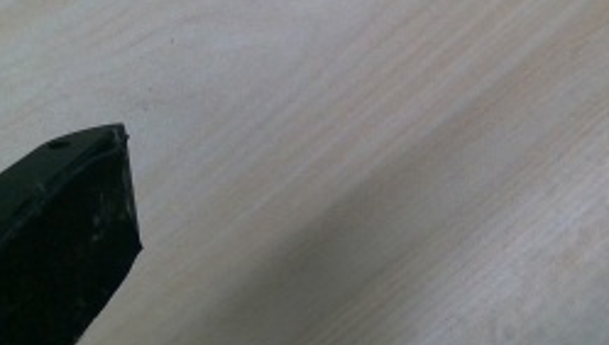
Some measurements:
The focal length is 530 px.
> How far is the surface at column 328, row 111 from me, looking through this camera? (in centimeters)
About 15.6 centimeters
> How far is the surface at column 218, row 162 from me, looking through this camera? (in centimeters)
About 15.4 centimeters
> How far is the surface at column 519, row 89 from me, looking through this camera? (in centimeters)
About 15.8 centimeters
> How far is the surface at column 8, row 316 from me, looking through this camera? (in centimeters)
About 6.7 centimeters
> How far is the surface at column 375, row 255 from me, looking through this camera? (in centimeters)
About 15.1 centimeters
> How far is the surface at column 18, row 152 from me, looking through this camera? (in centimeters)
About 15.3 centimeters
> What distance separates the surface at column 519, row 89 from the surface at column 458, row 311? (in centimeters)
About 7.0 centimeters
